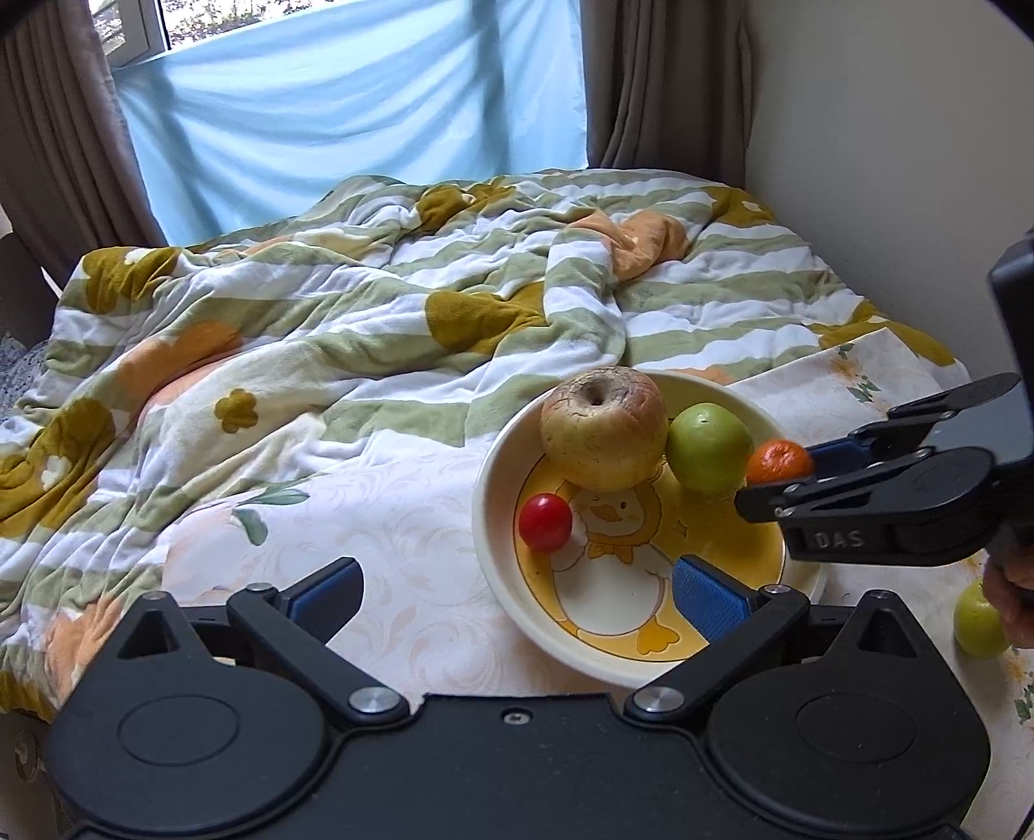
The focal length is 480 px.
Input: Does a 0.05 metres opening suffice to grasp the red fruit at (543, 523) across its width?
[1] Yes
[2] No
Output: 1
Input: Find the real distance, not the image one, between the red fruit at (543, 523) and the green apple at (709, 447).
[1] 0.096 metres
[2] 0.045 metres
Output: 1
